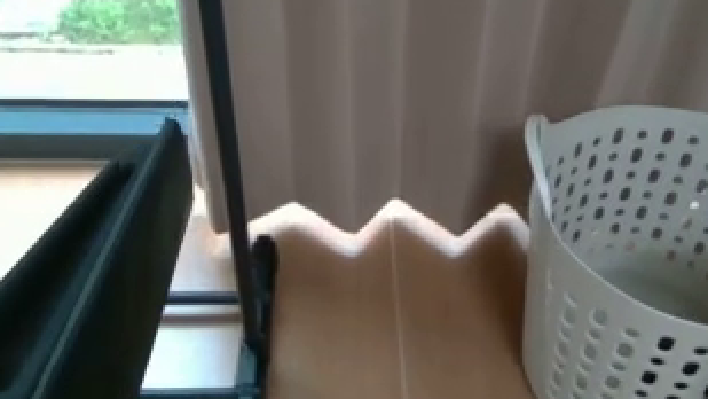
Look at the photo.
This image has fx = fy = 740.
1. Let me know the depth of point (351, 207). Reply in plain English.
I'd say 1.143 metres.
2. Work out how far point (381, 143) is from the camera's viewpoint. Reply in plain English.
The depth is 1.137 metres.
3. In the actual world, point (351, 207) is how far from point (431, 154)? Reply in plain English.
Straight line: 0.149 metres.
4. Estimate the distance from the camera to point (58, 150). Reply in plain English.
It's 1.417 metres away.
5. What's the length of the vector from point (573, 90) to point (257, 180)? Reply in plain English.
Best guess: 0.490 metres.
